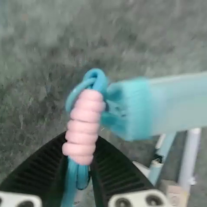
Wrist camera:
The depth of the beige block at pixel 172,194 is 8 inches.
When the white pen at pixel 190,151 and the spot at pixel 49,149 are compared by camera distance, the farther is the white pen at pixel 190,151.
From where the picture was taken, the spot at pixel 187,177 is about 8 inches away.
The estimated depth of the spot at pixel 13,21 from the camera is 7 inches.
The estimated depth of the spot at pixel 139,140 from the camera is 8 inches.
